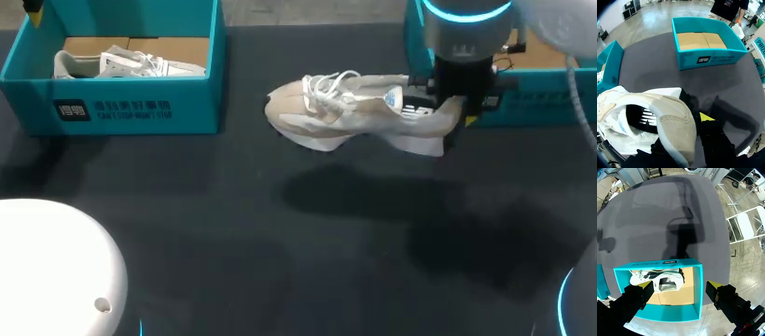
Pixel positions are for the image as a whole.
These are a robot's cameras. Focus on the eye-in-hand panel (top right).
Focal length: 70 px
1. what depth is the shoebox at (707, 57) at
11.2 inches
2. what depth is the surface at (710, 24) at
14.0 inches
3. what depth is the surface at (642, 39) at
17.2 inches
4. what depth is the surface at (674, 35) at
9.8 inches
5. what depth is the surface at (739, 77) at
13.9 inches
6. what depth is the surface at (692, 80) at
13.6 inches
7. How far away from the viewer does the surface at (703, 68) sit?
14.3 inches
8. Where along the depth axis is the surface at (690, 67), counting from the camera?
13.8 inches
